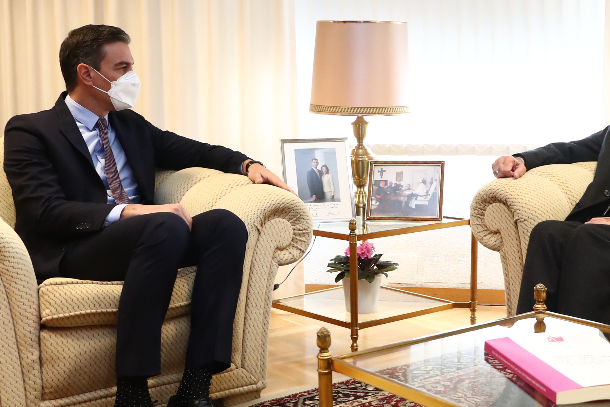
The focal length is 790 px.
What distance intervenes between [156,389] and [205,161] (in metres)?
0.85

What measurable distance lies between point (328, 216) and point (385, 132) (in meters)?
0.85

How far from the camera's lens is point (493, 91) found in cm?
378

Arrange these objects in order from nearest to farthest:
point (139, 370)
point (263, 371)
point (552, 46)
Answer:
point (139, 370) → point (263, 371) → point (552, 46)

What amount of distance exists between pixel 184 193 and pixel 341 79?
792mm

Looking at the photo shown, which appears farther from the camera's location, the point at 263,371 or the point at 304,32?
the point at 304,32

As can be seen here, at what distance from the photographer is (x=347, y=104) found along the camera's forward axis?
3.09 meters

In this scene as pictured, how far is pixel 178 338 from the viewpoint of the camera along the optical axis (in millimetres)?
2373

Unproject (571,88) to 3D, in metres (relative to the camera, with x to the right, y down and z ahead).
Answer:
(1.26, -0.54, 3.66)

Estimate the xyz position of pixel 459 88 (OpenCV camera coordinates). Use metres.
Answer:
(0.75, -0.56, 3.82)

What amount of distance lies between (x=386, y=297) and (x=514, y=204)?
1.09 metres

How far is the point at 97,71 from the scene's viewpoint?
2.52 meters

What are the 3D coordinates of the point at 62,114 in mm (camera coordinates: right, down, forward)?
(-744, -275, 2506)

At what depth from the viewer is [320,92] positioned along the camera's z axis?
316 cm

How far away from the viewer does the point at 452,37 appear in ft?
12.5

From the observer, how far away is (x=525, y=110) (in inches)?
148

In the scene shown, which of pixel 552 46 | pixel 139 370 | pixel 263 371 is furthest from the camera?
pixel 552 46

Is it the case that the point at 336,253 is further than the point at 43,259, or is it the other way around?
the point at 336,253

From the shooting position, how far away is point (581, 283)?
2126 mm

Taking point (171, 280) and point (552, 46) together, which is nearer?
point (171, 280)

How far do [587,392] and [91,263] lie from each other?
1.47 metres

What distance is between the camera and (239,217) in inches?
93.9

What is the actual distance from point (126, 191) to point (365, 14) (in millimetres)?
1766
